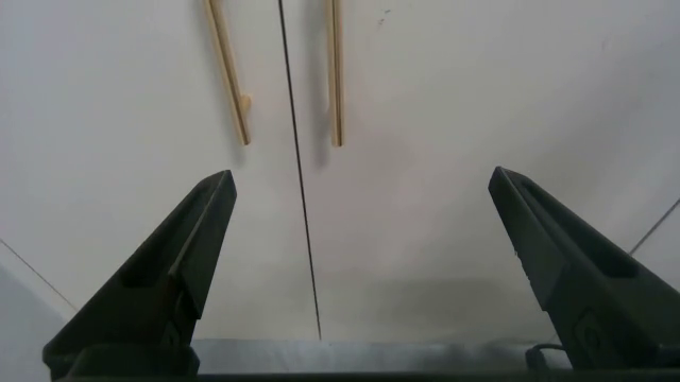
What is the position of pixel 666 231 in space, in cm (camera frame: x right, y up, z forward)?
(38.6, -4.3, 39.6)

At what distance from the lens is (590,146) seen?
1.031 feet

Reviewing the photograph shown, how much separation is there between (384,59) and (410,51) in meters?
0.02

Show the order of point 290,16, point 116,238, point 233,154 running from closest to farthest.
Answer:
point 290,16, point 233,154, point 116,238

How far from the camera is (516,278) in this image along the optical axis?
473mm

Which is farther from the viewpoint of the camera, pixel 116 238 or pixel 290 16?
pixel 116 238

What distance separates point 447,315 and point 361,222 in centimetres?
27.4

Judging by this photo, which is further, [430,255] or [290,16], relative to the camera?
[430,255]

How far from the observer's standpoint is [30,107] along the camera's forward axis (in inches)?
11.71

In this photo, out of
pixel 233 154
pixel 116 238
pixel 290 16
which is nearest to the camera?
pixel 290 16

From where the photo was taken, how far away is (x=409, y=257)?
44.2 centimetres

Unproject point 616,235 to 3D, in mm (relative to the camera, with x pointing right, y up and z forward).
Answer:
(331, -47, 402)

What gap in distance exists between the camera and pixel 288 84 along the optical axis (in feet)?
0.92

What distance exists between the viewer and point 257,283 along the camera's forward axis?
49.8cm

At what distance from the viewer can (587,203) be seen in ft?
1.20

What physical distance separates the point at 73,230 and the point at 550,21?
534mm

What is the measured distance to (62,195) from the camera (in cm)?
37.5

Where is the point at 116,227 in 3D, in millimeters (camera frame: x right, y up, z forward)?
(-267, -39, 411)

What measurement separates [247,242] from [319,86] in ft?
0.76

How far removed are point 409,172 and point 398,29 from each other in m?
0.14

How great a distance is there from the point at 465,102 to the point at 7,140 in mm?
424

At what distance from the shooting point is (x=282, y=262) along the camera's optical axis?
0.46 meters
